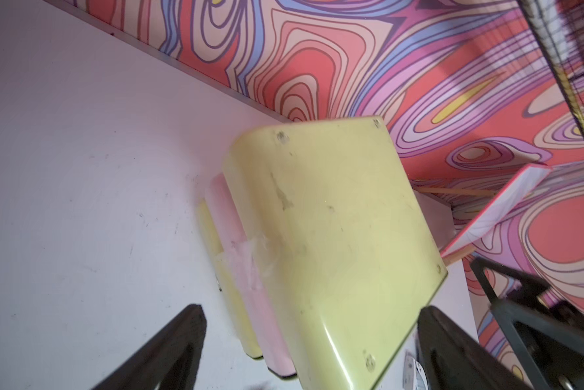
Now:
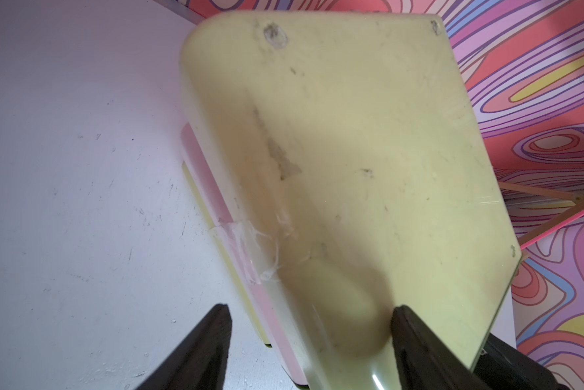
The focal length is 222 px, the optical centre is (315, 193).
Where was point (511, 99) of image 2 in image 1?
[432, 121]
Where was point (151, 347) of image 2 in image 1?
[149, 328]
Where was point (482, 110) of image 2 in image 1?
[415, 130]
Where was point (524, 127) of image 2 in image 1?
[448, 142]
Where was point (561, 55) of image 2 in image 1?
[455, 89]
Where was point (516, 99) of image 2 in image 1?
[436, 121]
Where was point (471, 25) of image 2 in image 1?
[390, 71]
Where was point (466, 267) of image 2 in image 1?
[377, 214]
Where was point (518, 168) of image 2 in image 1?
[455, 177]
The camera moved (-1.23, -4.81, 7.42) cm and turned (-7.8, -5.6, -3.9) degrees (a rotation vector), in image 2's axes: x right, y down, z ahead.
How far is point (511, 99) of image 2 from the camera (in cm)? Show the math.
Match in image 1: (432, 121)
Lens distortion: small
Without the rotation = (432, 121) rotated by (7.8, 5.6, 3.9) degrees = (475, 90)
Shift in x = 475 - 511 = -36 px
Pixels from centre = 475 - 315 = 160 px
Depth = (focal length * move right - pixels from centre * move ahead) / shift = (222 * (-1.23) - 160 * 7.42) / (-36) = (-273.06 - 1187.2) / (-36) = -1460.26 / (-36) = 40.6 cm
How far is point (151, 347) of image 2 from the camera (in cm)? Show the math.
Match in image 1: (149, 328)
Lens distortion: small, but non-square pixels can throw off triangulation
Depth by eye ≈ 22.7 cm
